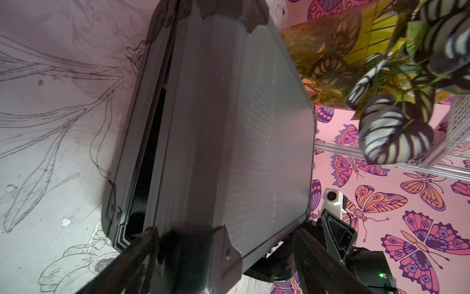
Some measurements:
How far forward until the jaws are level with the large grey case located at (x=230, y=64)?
Close to 4.6 centimeters.
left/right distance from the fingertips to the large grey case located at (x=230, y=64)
Just about 0.2 centimeters to the right.
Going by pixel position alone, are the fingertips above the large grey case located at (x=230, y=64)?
No.
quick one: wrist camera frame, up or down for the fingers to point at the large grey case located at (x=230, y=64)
Up, as the camera sees it.
